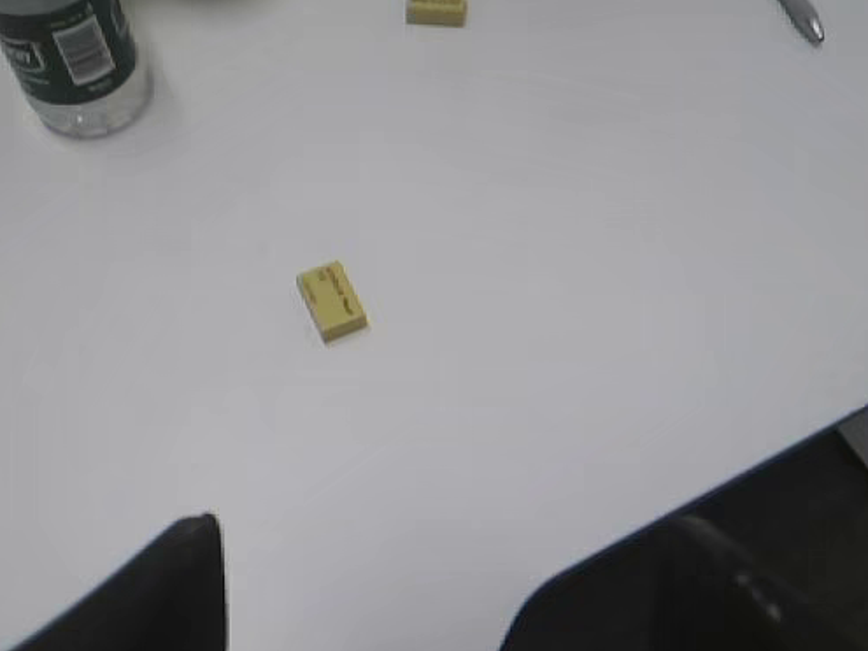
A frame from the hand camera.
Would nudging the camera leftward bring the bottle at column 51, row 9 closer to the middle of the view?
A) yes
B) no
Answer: A)
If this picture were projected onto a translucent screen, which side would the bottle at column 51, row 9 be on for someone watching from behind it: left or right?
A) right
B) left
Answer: A)
